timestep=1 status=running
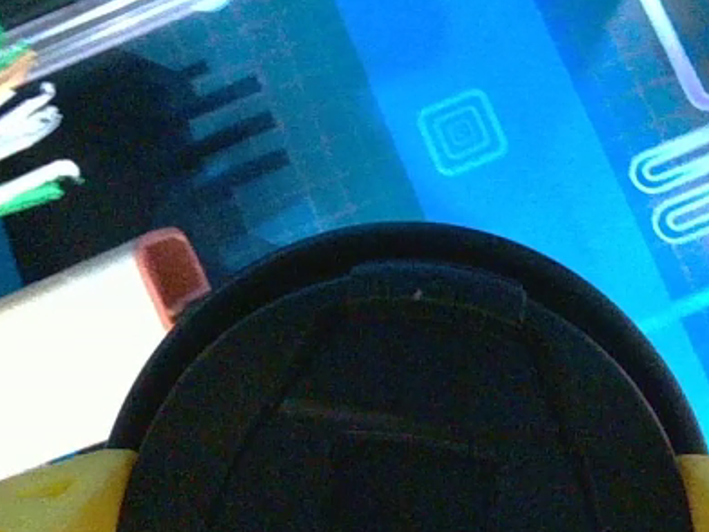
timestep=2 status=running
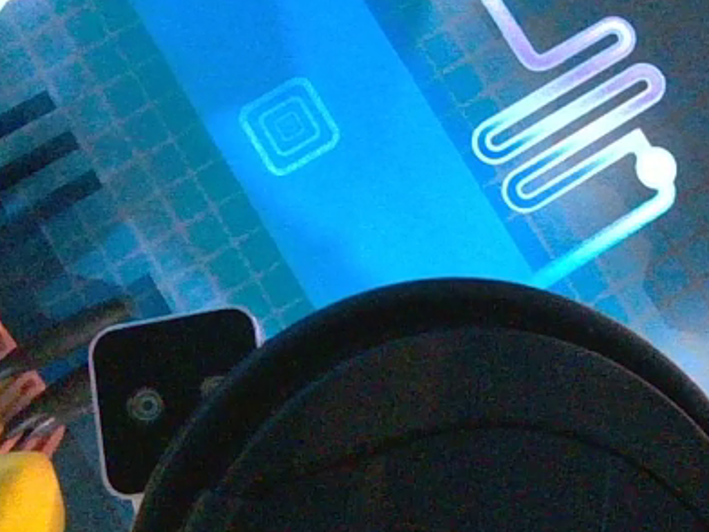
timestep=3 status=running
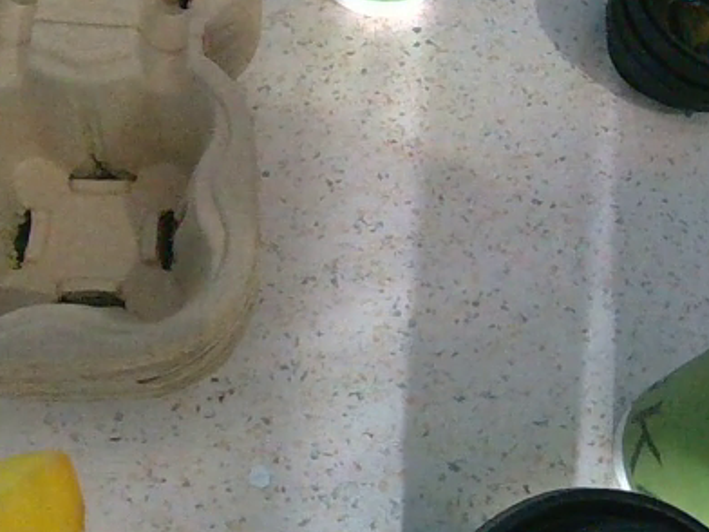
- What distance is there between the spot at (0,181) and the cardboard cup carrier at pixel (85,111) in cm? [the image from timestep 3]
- As the crow flies, the spot at (0,181) to the cardboard cup carrier at pixel (85,111) is 3.7 cm.
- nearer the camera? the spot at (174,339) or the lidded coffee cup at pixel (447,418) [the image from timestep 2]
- Between the spot at (174,339) and the lidded coffee cup at pixel (447,418), the one more in the foreground is the lidded coffee cup at pixel (447,418).
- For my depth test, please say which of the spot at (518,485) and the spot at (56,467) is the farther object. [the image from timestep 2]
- From the camera's viewpoint, the farther of the spot at (518,485) and the spot at (56,467) is the spot at (56,467).
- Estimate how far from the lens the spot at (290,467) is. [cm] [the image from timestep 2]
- The distance between the lens and the spot at (290,467) is 8.1 cm.
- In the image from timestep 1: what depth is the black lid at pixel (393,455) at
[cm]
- The photo places the black lid at pixel (393,455) at a depth of 8.7 cm.
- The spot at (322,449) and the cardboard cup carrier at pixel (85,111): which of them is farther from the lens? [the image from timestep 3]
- Seen from the camera, of the spot at (322,449) and the cardboard cup carrier at pixel (85,111) the further one is the spot at (322,449).
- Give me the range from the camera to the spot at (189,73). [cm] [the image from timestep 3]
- The spot at (189,73) has a depth from the camera of 22.3 cm.
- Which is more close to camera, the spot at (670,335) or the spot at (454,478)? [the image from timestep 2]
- From the camera's viewpoint, the closer of the spot at (670,335) and the spot at (454,478) is the spot at (454,478).
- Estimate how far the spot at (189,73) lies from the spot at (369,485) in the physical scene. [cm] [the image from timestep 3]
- The Euclidean distance from the spot at (369,485) to the spot at (189,73) measures 15.9 cm.
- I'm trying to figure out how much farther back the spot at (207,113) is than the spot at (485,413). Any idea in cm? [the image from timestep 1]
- From the viewpoint, the spot at (207,113) is farther than the spot at (485,413) by approximately 65.4 cm.
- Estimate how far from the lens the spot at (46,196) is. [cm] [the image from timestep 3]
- Looking through the camera, the spot at (46,196) is about 24.3 cm away.
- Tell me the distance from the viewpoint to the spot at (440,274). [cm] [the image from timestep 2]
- From the lens, the spot at (440,274) is about 64.6 cm away.
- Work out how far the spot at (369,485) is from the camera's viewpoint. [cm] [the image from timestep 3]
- The estimated depth of the spot at (369,485) from the camera is 26.4 cm.
